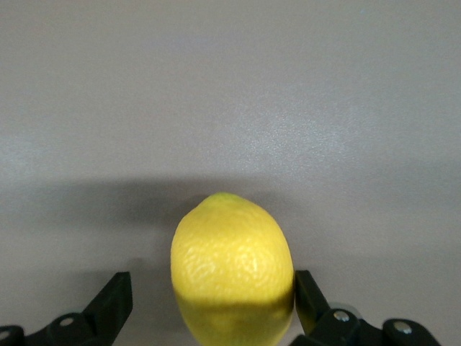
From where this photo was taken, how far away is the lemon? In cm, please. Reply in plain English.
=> The distance between the lens and the lemon is 12.0cm.
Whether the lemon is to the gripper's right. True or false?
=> true
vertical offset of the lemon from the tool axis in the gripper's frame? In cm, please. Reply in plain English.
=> In gripper coordinates, the vertical delta from the gripper's pointing axis to the lemon is 2.2cm up.
